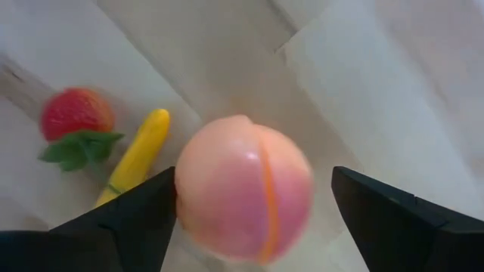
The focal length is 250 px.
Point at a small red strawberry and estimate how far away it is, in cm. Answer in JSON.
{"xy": [78, 116], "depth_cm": 9.0}
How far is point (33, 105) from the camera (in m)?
0.104
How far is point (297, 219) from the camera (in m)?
0.099
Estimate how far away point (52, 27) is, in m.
0.098
